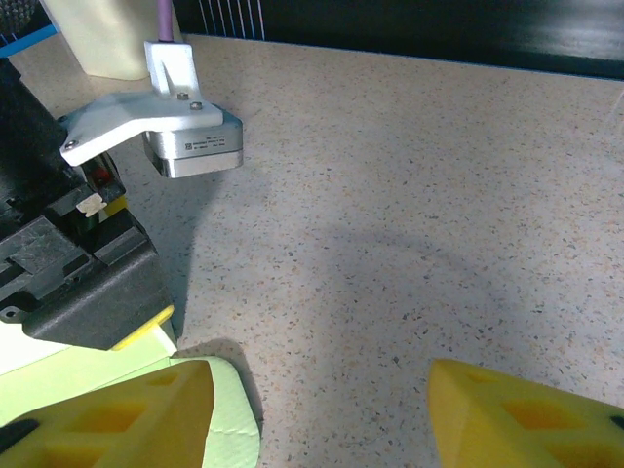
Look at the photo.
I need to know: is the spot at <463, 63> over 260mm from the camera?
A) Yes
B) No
A)

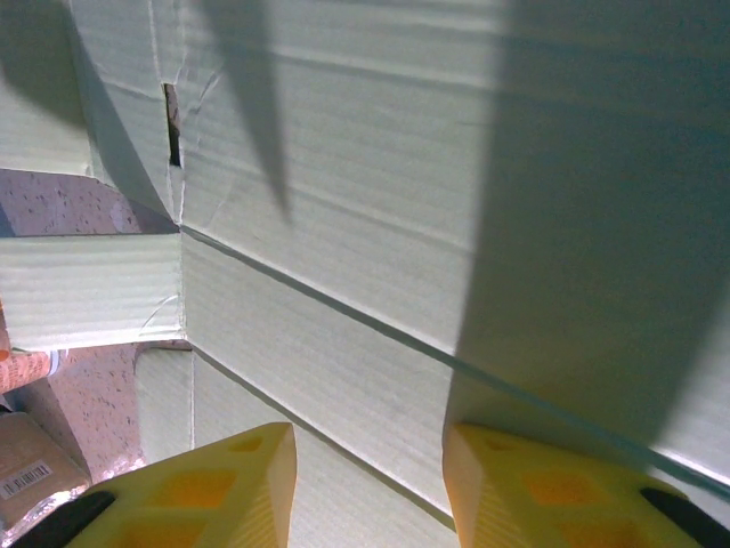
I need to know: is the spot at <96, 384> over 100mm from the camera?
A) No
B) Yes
B)

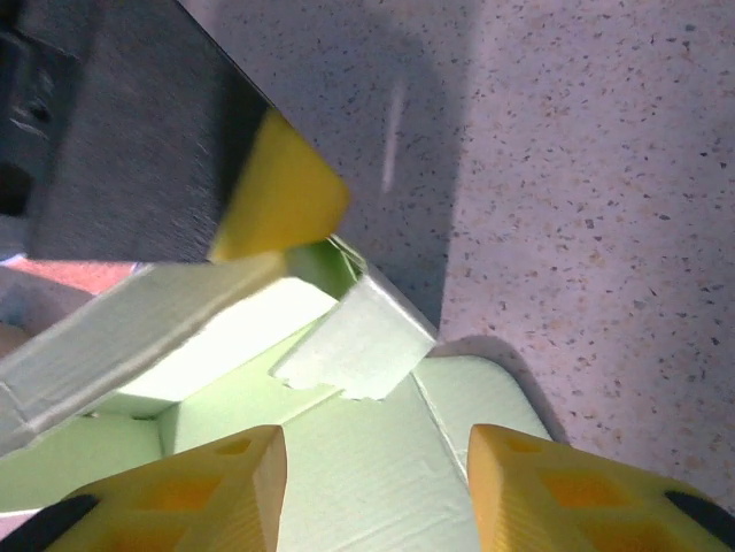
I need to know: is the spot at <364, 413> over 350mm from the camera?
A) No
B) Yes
A)

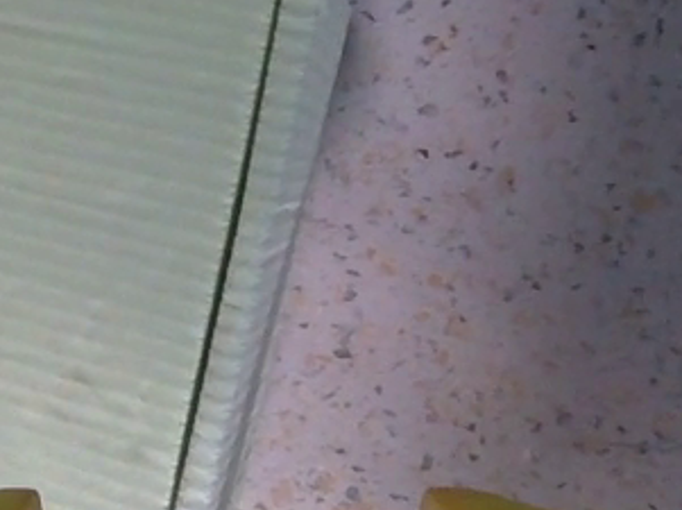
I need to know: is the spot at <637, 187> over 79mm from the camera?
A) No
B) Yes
B)

